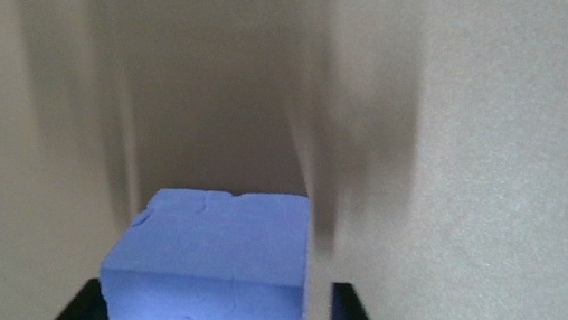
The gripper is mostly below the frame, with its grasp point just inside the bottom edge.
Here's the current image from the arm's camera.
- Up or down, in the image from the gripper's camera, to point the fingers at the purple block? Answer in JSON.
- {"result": "up"}
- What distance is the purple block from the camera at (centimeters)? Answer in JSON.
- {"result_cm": 11.5}
